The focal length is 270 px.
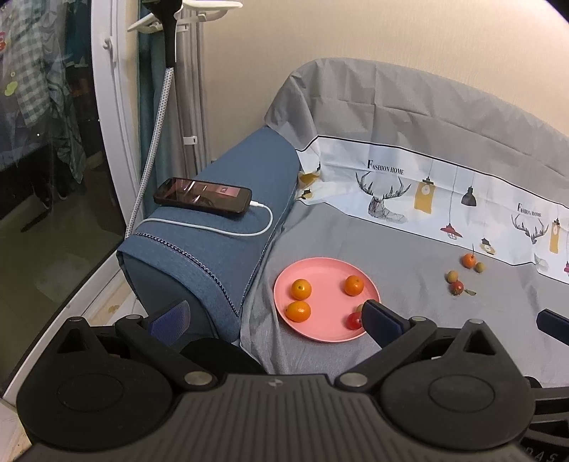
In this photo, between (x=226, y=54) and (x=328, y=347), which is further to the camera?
(x=226, y=54)

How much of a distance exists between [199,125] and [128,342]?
112.3 centimetres

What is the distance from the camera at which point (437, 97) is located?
643mm

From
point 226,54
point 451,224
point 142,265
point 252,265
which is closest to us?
point 142,265

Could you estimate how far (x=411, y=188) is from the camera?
0.770 metres

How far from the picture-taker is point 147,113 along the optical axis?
0.812 m

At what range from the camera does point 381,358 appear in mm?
69

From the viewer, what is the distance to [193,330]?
383mm

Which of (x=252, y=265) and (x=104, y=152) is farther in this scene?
(x=104, y=152)

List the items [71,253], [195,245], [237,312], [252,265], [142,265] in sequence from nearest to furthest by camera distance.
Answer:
[142,265] < [195,245] < [237,312] < [252,265] < [71,253]

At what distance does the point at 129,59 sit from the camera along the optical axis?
2.363ft

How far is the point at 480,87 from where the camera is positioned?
63.5cm

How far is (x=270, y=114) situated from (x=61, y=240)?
1236mm

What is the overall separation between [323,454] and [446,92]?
945 millimetres

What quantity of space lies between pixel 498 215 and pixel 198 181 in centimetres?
92.5

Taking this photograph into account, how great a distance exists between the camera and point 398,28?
2.113 feet

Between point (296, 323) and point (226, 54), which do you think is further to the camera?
point (226, 54)

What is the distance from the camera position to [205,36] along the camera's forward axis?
2.812 feet

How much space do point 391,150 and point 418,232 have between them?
274 mm

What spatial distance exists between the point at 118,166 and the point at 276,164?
0.772m

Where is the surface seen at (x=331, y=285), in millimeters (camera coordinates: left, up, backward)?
(-108, -96, -514)

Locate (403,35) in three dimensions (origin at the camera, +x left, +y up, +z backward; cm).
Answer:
(-44.5, 71.6, -65.3)

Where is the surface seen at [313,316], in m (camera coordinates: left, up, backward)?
(-0.064, -0.141, -0.456)
